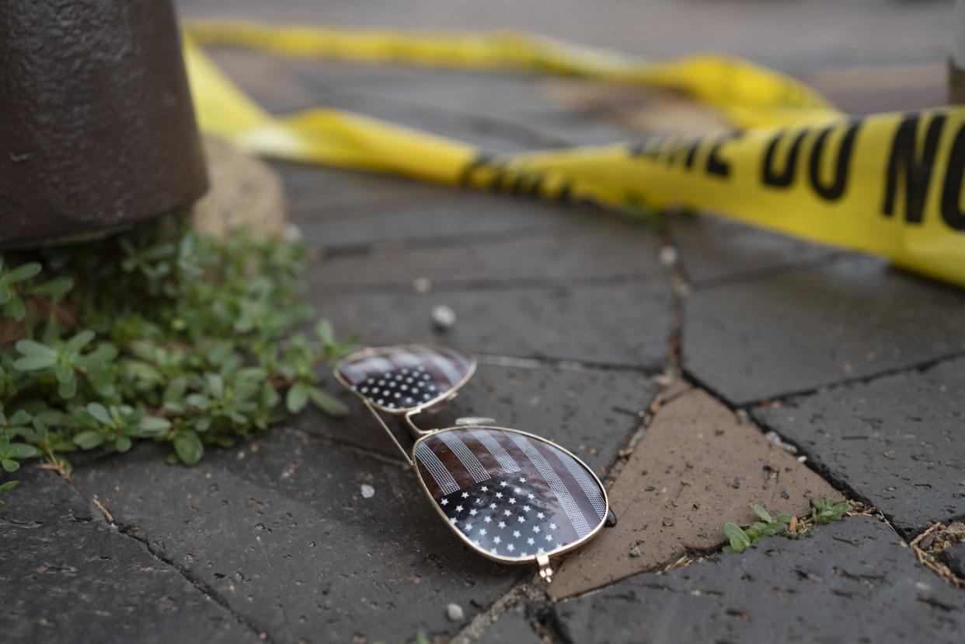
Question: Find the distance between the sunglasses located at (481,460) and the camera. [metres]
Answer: approx. 0.417 metres

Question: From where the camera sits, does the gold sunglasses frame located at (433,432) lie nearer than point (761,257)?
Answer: yes

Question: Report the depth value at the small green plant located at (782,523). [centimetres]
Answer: approx. 41.1 centimetres

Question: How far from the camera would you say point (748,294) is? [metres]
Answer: approx. 0.586 metres

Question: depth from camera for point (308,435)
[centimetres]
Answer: approx. 48.3 centimetres

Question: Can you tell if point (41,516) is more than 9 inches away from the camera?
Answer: yes

